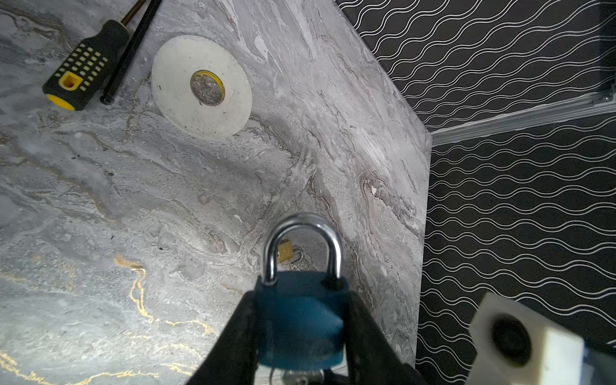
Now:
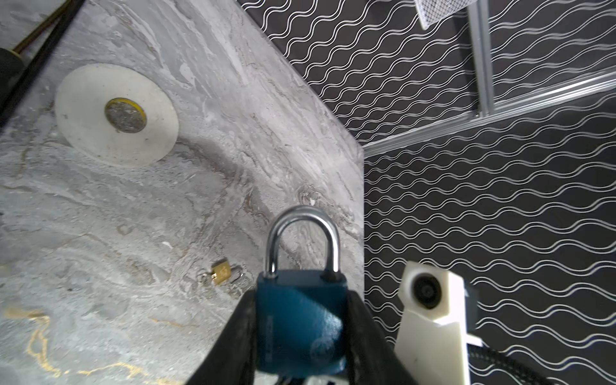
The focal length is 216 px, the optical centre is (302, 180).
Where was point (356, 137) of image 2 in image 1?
[425, 122]
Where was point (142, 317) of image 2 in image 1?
[216, 283]
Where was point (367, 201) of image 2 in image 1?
[431, 195]
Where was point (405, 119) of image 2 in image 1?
[494, 102]
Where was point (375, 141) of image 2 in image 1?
[447, 128]
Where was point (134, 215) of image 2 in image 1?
[212, 186]
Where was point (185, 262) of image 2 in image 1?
[253, 237]
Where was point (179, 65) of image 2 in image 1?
[254, 38]
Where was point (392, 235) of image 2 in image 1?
[460, 236]
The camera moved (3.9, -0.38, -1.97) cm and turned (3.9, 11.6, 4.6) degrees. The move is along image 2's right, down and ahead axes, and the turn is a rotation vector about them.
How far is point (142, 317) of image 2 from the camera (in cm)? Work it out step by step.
Same point in image 1: (216, 283)
Lens distortion: small, but non-square pixels can throw off triangulation
Depth: about 25.1 cm
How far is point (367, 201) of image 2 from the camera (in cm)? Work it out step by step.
Same point in image 1: (431, 195)
Lens distortion: small
With the camera's turn undone = (431, 195) rotated by (-3.9, -11.6, -4.6) degrees = (379, 200)
Disparity in x = 379 - 367 = 12 px
Pixels from centre = 379 - 302 = 77 px
Depth = (focal length * move right - pixels from centre * move ahead) / disparity = (216 * 3.9 - 77 * (-1.97)) / 12 = (842.4 - (-151.69)) / 12 = 994.09 / 12 = 82.8 cm
